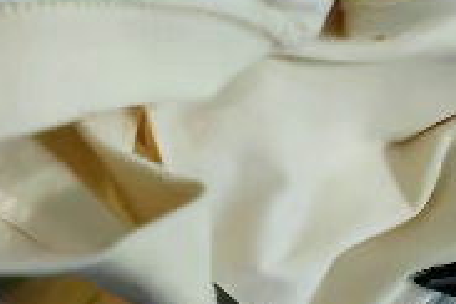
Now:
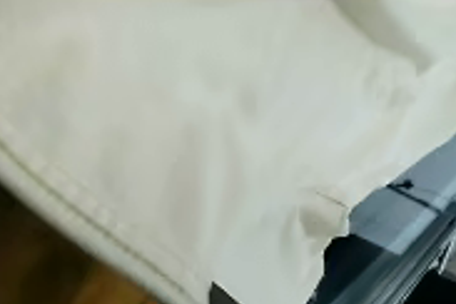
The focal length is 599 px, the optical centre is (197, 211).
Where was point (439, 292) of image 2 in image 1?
out of view
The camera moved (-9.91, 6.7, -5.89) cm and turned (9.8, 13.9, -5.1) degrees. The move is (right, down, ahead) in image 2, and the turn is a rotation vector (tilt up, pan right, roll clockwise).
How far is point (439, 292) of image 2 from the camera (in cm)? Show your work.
Same point in image 1: out of view, so can't triangulate
Depth by eye ≈ 71.6 cm
